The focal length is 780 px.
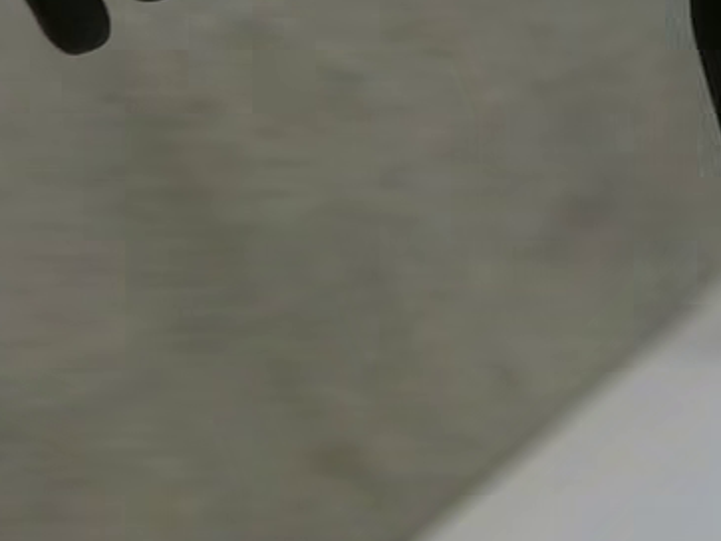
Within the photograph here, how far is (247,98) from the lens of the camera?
2.229 ft

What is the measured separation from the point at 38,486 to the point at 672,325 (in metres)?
0.641

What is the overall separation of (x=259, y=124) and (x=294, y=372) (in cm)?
21.8

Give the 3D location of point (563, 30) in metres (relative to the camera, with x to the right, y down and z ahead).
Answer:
(0.222, -0.262, 0.832)

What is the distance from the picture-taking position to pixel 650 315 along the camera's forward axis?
0.839 m

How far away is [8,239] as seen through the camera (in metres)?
0.594

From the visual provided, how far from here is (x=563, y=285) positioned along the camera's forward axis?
0.797 m

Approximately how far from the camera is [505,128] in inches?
30.95

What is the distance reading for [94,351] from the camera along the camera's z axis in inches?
24.06

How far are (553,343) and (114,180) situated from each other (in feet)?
1.461

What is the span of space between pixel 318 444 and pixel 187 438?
0.111 m

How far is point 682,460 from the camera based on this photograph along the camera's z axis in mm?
586

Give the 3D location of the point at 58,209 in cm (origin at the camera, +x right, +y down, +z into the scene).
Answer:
(-23.4, -4.8, 60.9)

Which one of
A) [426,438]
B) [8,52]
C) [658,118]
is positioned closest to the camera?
[8,52]

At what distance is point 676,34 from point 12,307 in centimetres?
77.1

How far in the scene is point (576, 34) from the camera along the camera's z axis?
0.839 m

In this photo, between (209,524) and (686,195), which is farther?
(686,195)

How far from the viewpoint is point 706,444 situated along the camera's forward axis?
23.15 inches

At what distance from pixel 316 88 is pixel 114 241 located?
22.7cm

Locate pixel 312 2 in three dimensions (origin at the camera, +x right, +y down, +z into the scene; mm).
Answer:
(-44, -250, 714)

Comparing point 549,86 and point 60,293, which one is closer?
point 60,293

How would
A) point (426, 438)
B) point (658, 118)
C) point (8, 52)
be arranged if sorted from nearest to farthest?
point (8, 52) → point (426, 438) → point (658, 118)
